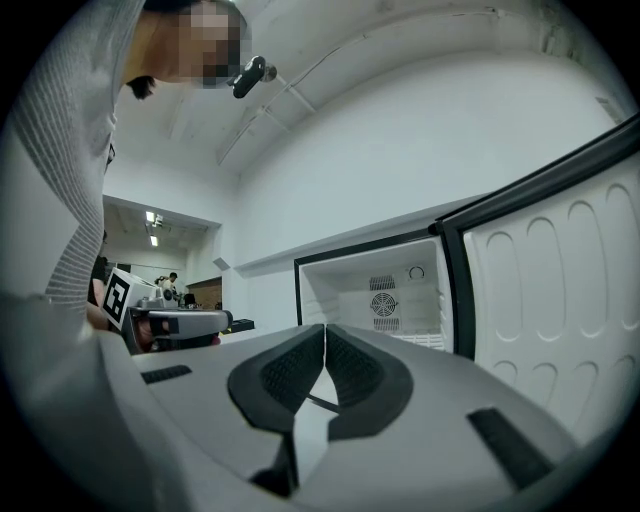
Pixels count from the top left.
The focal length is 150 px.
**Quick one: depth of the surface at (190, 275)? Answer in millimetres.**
I'd say 3698 millimetres.

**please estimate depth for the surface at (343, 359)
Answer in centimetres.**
Looks like 8.1 centimetres.

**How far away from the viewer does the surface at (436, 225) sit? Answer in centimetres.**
Approximately 22.9 centimetres.

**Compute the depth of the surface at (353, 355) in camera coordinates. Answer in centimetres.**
It's roughly 7.3 centimetres from the lens.

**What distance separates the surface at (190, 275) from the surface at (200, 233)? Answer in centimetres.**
About 138.3 centimetres.

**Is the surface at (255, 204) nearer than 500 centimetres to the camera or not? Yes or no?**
yes

